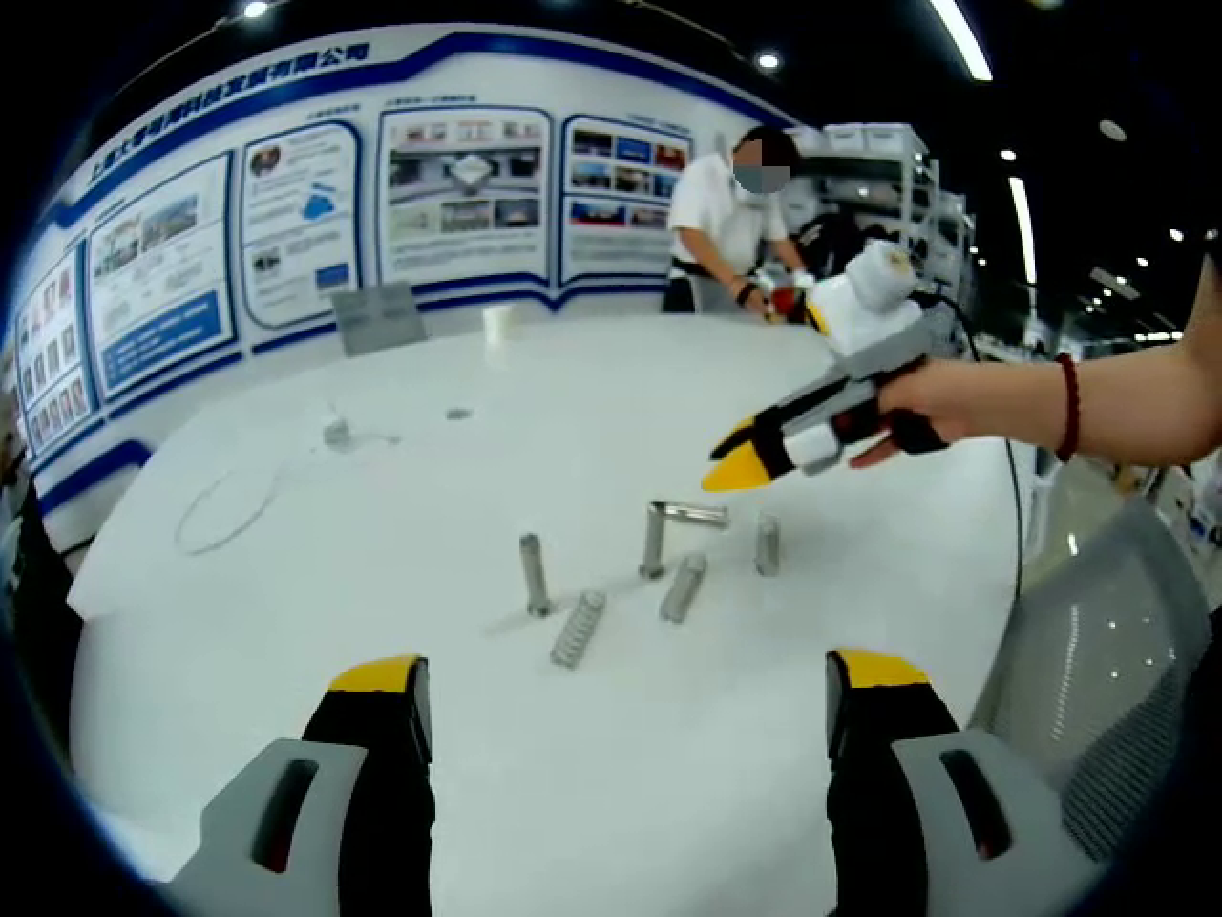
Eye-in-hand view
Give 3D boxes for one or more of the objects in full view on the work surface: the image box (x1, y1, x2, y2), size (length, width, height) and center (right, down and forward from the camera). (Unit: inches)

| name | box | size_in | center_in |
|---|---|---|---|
| metal pin | [519, 533, 554, 617] | [0.6, 0.3, 2.3] | [-1.7, 2.8, 9.0] |

